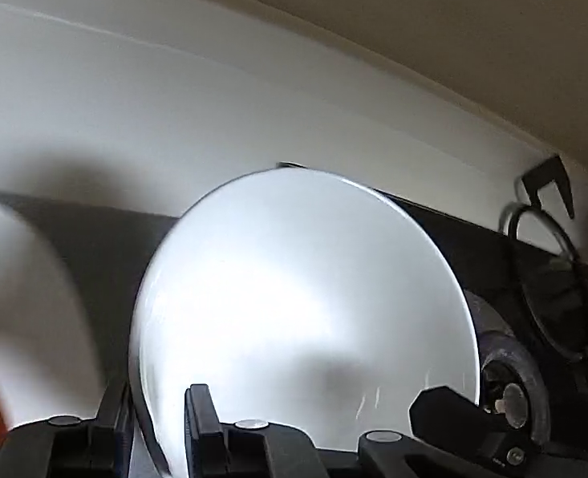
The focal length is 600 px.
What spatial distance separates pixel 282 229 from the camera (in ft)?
0.62

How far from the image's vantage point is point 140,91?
0.37 m

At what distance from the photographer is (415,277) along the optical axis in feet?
0.66

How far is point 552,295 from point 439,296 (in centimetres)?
43.0

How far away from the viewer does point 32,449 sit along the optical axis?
0.09 metres

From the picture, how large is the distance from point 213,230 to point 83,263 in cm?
14.3

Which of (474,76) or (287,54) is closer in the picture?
(287,54)

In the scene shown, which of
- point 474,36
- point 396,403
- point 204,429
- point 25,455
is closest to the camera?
point 25,455

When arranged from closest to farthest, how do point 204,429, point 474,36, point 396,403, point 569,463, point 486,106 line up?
point 204,429 → point 569,463 → point 396,403 → point 474,36 → point 486,106

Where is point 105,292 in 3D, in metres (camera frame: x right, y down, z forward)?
(-0.094, 0.027, 0.293)

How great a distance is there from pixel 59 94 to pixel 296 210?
21.6 cm

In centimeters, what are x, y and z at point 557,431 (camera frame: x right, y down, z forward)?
(24.7, 16.7, 49.6)

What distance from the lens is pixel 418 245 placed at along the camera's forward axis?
19.9 centimetres

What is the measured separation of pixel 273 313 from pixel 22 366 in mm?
116

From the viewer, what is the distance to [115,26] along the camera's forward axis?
0.38 m

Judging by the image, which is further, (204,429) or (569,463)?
(569,463)

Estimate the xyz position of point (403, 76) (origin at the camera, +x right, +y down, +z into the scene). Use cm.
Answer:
(9.2, -12.8, 47.1)

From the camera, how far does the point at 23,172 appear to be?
0.30 meters

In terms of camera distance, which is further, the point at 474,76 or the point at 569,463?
the point at 474,76

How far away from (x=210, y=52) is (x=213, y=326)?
281 mm

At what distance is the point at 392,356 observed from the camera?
0.20m

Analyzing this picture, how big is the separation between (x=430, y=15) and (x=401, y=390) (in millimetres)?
321

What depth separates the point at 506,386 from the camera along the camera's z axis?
40.3cm
